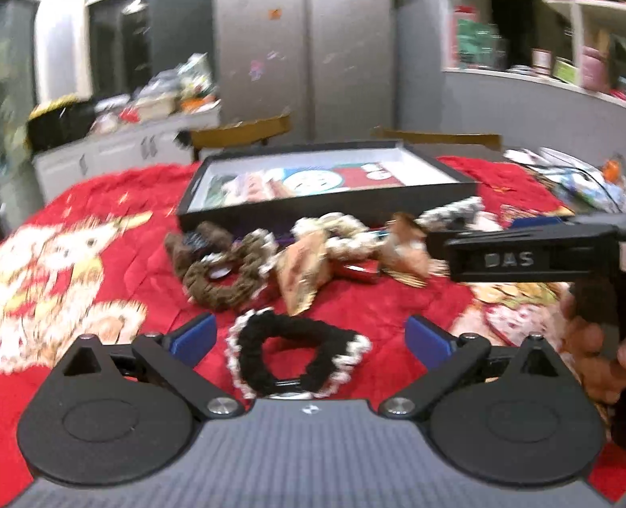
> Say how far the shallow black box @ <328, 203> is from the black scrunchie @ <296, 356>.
About 15.4 centimeters.
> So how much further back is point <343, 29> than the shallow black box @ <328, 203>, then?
About 93.0 centimeters.
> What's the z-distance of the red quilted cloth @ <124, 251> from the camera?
About 27.7 centimeters.
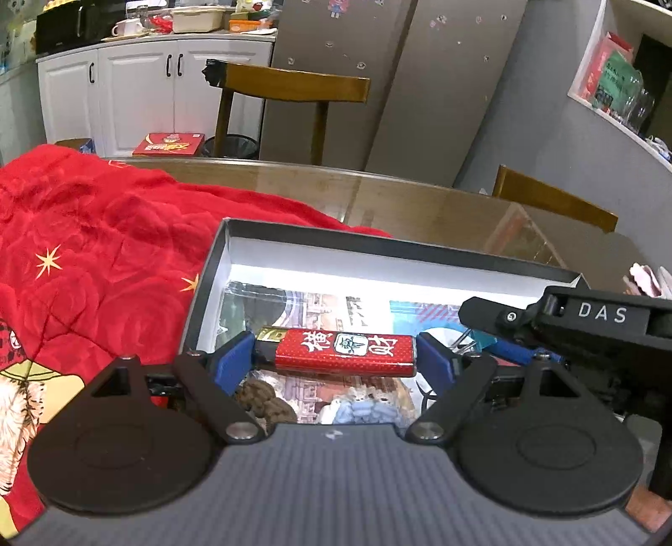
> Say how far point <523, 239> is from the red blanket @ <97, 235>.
About 48.5 centimeters.
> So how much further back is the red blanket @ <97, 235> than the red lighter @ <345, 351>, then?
About 5.6 centimeters.
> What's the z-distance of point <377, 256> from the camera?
About 21.4 centimeters.
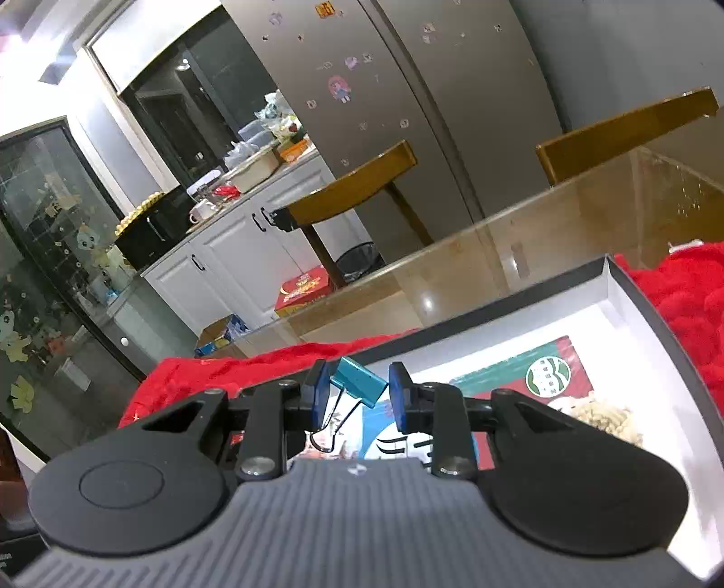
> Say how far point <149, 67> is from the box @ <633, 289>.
About 249.7 centimeters.
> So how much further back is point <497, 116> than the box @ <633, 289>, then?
About 91.3 centimeters.
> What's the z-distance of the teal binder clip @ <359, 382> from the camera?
About 14.3 centimeters.
